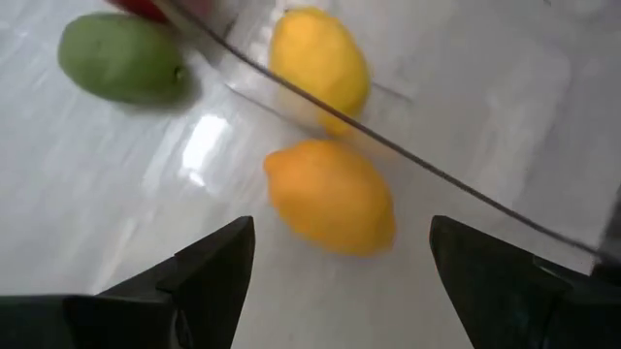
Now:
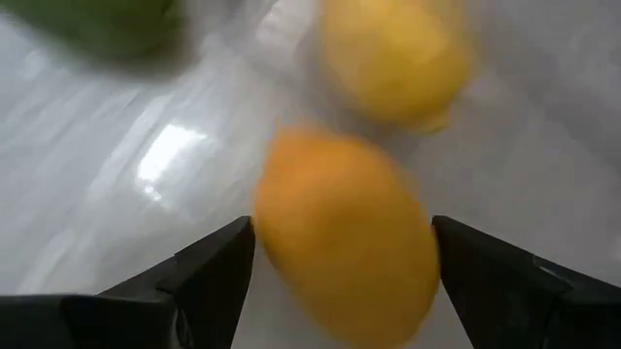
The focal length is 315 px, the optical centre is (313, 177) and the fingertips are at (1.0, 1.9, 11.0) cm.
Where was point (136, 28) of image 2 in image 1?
[160, 89]
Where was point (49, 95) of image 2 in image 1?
[116, 131]
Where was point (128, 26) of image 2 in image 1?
[156, 89]
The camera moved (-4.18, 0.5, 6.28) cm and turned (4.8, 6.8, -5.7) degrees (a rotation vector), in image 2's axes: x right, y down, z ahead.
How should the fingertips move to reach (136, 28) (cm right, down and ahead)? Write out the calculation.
Match in image 1: (160, 89)
Lens distortion: small
With the camera's turn undone = (160, 89) rotated by (-4.8, -6.8, 5.7) degrees = (124, 95)
Shift in y = 95 - 28 = 67 px
Pixels from centre = 95 - 177 = -82 px
Depth = (focal length * move down - pixels from centre * move ahead) / shift = (315 * 0.5 - (-82) * 6.28) / 67 = (157.5 - (-514.96)) / 67 = 672.46 / 67 = 10.0 cm
Right of the camera = (x - centre x) * depth / focal length = (136 - 313) * 10.0 / 315 = -5.6 cm
Down from the camera = (y - centre y) * depth / focal length = (28 - 177) * 10.0 / 315 = -4.7 cm
From the fingertips = (right, down, depth) - fingertips = (-5.6, -4.7, 10.0) - (1.0, 1.9, 11.0) = (-6.6, -6.6, -1.0) cm
Would the fingertips close on that exact spot? no
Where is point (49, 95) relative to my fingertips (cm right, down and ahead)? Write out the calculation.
Match in image 1: (116, 131)
Lens distortion: small
With the camera's turn undone = (116, 131) rotated by (-4.8, -6.8, 5.7) degrees = (67, 132)
Shift in y = 132 - 95 = 37 px
Pixels from centre = 132 - 177 = -45 px
Depth = (focal length * move down - pixels from centre * move ahead) / shift = (315 * 0.5 - (-45) * 6.28) / 37 = (157.5 - (-282.6)) / 37 = 440.1 / 37 = 11.9 cm
Right of the camera ≈ -10.1 cm
Down from the camera ≈ -3.2 cm
From the fingertips = (right, down, depth) - fingertips = (-10.1, -3.2, 11.9) - (1.0, 1.9, 11.0) = (-11.1, -5.1, 0.9) cm
Would the fingertips close on that exact spot? no
